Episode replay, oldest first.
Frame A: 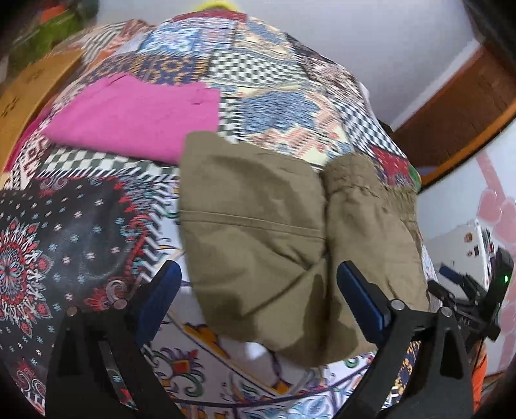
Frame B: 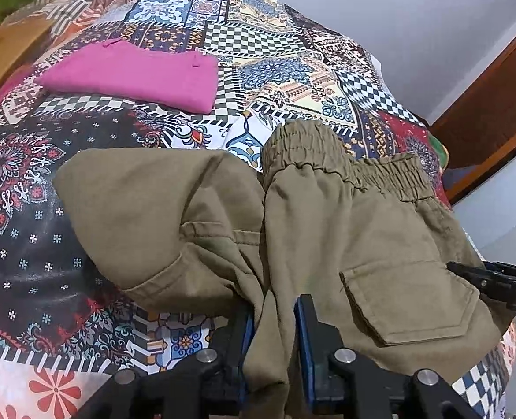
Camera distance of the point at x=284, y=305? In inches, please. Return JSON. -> {"value_in": 4.0}
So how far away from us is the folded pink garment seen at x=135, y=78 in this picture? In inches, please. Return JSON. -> {"value_in": 11.2}
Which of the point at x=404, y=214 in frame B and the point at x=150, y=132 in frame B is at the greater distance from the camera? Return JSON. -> {"value": "point at x=150, y=132 in frame B"}
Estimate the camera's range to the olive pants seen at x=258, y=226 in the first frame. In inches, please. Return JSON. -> {"value_in": 5.6}
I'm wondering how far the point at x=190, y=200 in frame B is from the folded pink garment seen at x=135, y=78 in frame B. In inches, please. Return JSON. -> {"value_in": 10.1}
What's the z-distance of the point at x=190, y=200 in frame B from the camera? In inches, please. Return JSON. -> {"value_in": 5.0}
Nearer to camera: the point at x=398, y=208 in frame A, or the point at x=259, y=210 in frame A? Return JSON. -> {"value": "point at x=259, y=210 in frame A"}
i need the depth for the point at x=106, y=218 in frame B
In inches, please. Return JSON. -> {"value_in": 4.2}
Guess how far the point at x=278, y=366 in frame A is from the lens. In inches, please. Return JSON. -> {"value_in": 4.1}
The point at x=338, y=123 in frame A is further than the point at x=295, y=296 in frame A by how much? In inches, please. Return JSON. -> {"value_in": 5.9}
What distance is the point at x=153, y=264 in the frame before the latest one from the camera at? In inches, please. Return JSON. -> {"value_in": 5.7}
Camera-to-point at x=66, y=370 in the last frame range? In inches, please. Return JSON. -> {"value_in": 4.1}
